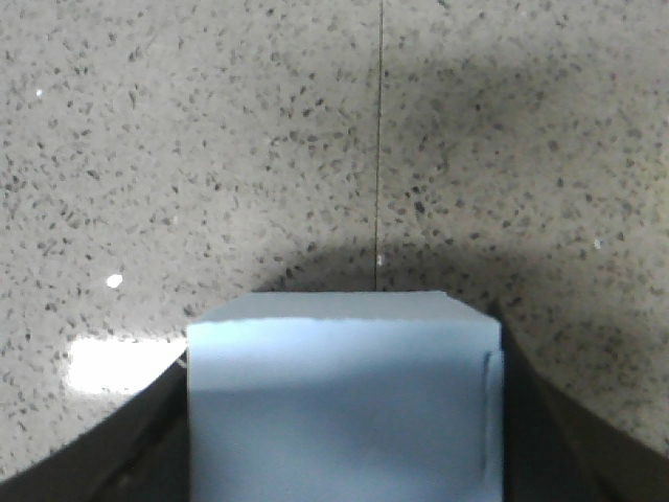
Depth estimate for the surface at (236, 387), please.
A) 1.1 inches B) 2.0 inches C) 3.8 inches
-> C) 3.8 inches
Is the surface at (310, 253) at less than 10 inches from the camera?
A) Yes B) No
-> A) Yes
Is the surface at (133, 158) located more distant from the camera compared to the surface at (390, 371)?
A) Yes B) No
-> A) Yes
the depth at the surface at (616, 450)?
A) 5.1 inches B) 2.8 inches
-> B) 2.8 inches
